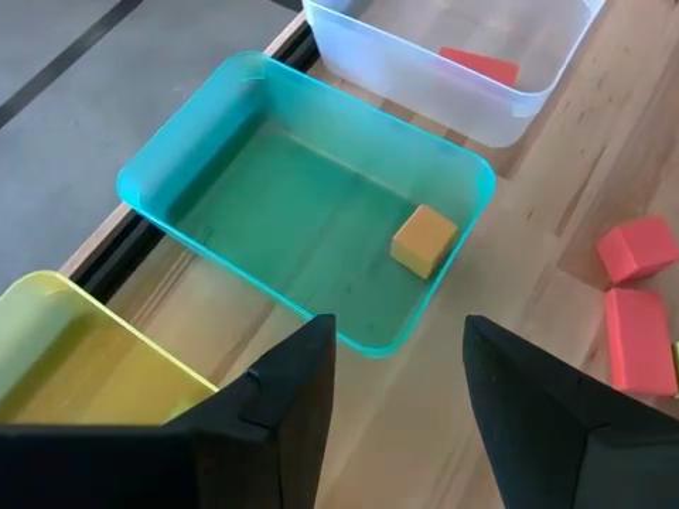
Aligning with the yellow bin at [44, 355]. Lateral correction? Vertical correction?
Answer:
Left by 20 cm, then down by 9 cm
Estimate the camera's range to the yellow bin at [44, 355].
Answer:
Approx. 27 cm
